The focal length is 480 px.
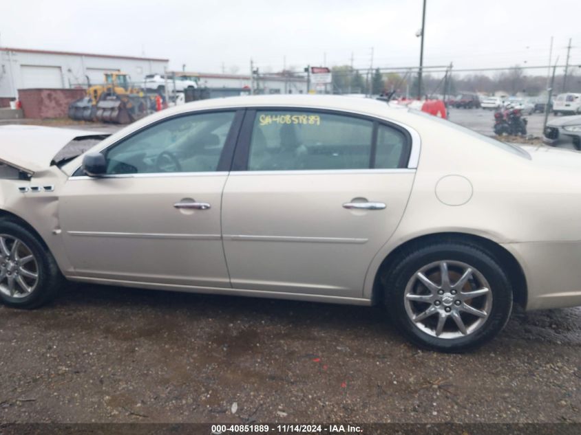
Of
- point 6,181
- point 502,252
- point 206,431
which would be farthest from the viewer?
point 6,181

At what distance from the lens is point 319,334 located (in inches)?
130

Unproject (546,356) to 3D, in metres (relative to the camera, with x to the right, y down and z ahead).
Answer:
(1.58, 0.86, 3.00)

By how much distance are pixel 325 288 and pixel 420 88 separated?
50.6 feet

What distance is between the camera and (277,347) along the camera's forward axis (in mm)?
3137

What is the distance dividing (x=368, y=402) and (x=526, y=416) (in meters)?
0.79

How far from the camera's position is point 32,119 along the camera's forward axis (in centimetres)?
2810

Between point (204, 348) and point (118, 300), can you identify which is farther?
point (118, 300)

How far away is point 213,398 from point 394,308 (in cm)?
122

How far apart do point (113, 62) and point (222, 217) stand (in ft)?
153

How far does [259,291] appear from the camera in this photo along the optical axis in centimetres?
327

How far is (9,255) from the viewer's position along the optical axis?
366 cm

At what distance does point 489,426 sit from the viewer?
2.39 m

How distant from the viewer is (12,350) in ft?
10.3

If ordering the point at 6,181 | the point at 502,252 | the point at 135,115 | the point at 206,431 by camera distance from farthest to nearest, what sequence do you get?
the point at 135,115, the point at 6,181, the point at 502,252, the point at 206,431

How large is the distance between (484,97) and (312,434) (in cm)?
3517

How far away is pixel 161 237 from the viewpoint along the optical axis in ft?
10.8

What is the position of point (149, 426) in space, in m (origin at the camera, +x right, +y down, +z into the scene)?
(-0.71, 1.05, 2.43)

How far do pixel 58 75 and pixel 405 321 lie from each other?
146 ft

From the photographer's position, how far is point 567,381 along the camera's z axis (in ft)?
9.02

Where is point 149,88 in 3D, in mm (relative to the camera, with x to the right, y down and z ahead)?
(-9944, -9142, 34180)

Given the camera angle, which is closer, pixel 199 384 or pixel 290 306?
pixel 199 384
